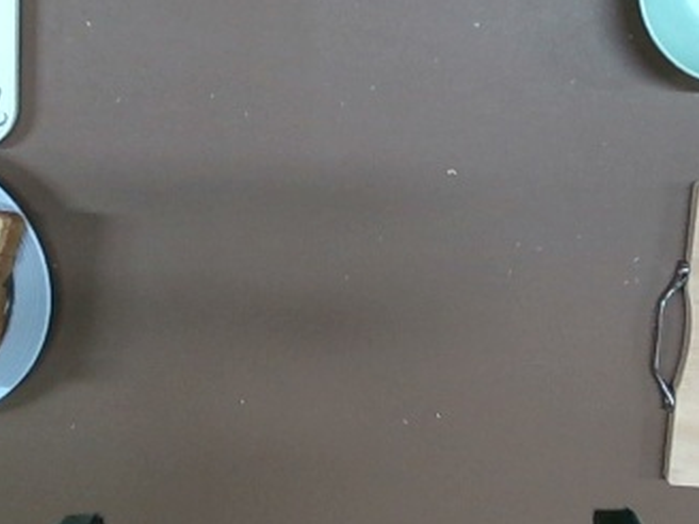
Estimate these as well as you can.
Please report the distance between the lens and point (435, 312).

63.4 cm.

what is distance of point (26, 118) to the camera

64.7 cm.

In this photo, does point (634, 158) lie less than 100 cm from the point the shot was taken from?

Yes.

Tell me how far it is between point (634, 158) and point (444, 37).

16.4 cm.

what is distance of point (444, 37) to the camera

58.7 cm.

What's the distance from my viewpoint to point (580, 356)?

62.6 cm.

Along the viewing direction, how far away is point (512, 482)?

65.6 cm.

